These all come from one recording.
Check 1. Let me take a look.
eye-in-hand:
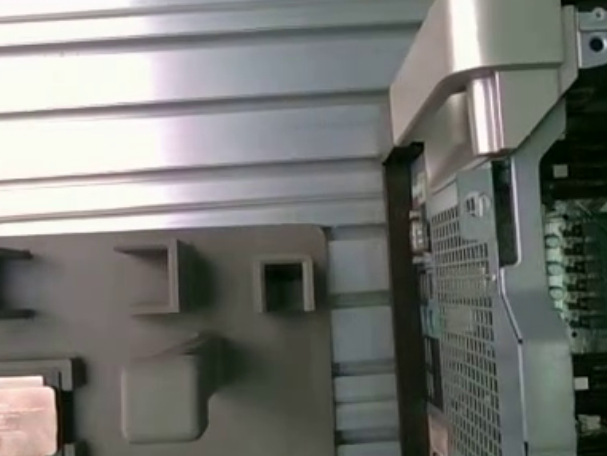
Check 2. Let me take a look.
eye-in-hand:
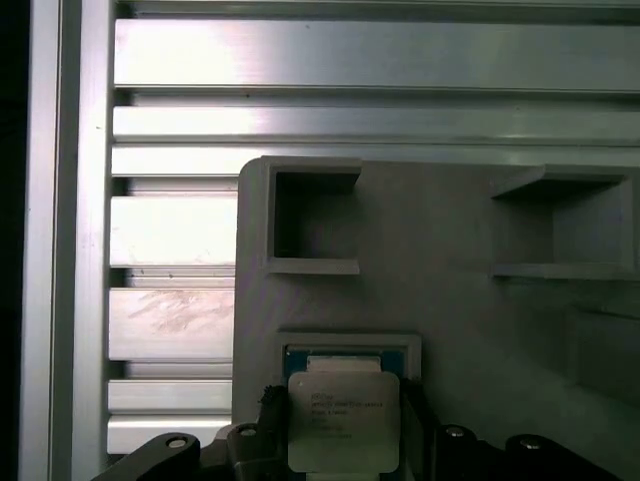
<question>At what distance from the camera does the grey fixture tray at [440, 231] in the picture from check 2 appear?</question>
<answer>16.8 centimeters.</answer>
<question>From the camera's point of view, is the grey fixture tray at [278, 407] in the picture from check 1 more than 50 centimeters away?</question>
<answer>Nope.</answer>
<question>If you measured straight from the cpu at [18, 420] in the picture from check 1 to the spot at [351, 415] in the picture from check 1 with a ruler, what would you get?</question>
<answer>18.5 centimeters.</answer>
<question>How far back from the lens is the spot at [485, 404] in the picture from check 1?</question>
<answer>23.9 centimeters.</answer>
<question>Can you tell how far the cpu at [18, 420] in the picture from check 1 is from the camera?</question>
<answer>33.7 centimeters.</answer>
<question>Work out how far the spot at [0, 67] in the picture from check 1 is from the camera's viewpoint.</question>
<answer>37.7 centimeters.</answer>
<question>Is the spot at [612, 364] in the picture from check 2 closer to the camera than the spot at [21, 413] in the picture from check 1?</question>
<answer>Yep.</answer>
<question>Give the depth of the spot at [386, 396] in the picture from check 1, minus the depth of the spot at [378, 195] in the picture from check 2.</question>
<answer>19.4 centimeters.</answer>
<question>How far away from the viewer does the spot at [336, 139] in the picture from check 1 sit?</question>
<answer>37.6 centimeters.</answer>
